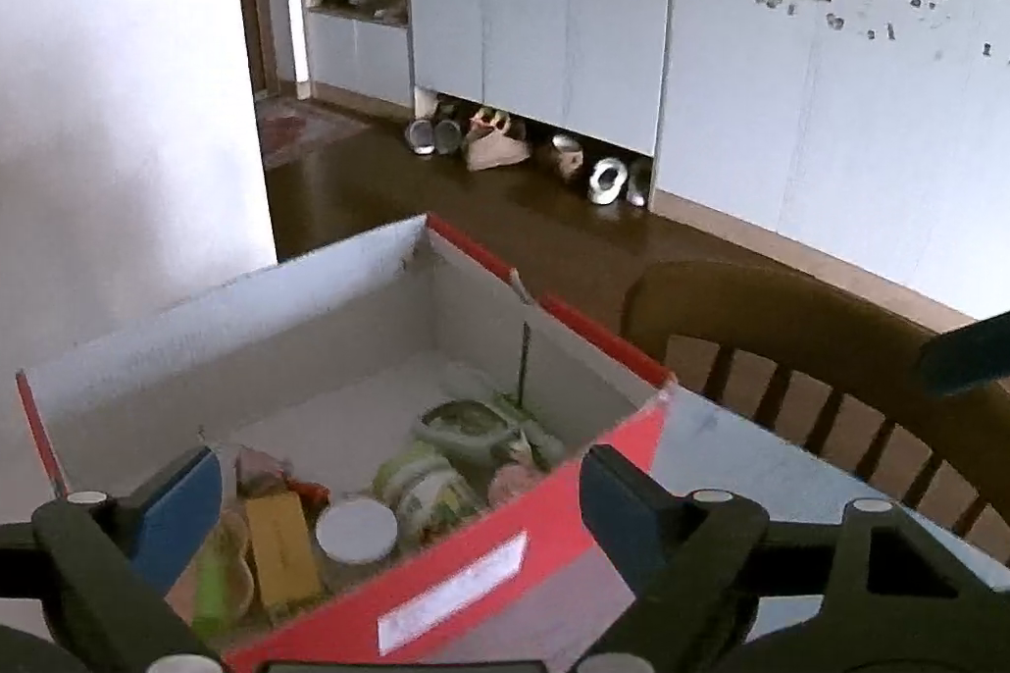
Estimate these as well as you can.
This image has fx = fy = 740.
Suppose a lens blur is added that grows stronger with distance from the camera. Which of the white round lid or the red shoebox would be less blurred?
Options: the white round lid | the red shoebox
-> the white round lid
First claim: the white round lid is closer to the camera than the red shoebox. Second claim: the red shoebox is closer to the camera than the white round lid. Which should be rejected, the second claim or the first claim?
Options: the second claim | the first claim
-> the second claim
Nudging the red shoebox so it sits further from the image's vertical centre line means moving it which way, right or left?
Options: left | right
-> left
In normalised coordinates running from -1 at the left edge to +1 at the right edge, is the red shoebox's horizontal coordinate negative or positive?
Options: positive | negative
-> negative
